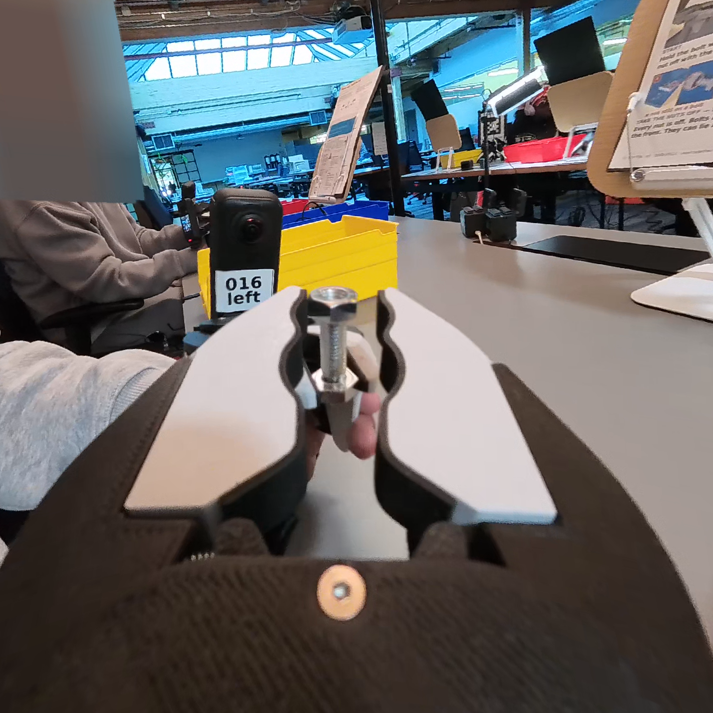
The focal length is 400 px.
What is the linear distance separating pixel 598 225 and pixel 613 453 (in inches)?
126.37

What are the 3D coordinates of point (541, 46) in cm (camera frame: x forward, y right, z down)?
(173.2, 85.6, -143.6)

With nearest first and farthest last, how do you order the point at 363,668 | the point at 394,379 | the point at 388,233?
the point at 363,668 → the point at 394,379 → the point at 388,233

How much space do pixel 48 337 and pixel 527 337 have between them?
1.118 m

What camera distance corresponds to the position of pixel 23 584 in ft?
0.185

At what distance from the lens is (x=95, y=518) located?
6.4 cm

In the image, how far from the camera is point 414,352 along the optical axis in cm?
10.0

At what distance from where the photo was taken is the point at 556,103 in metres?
1.860

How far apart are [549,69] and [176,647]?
7.880 feet

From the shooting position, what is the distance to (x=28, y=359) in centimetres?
31.7

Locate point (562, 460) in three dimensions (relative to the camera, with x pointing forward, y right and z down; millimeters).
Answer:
(76, 37, 18)

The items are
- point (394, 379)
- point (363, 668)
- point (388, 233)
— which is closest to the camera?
point (363, 668)

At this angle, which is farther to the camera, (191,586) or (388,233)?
(388,233)

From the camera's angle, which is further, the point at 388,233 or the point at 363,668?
the point at 388,233

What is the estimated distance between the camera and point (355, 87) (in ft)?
4.488

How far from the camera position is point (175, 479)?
0.070 meters

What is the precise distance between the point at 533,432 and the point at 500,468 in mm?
12

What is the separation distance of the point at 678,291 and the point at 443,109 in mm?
2672

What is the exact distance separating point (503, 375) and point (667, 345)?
0.376m

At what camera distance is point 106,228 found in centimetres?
96.9

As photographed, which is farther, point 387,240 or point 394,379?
point 387,240

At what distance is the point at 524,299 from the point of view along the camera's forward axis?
1.699 ft

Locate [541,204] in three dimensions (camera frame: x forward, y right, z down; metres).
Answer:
(2.394, 1.128, -0.939)
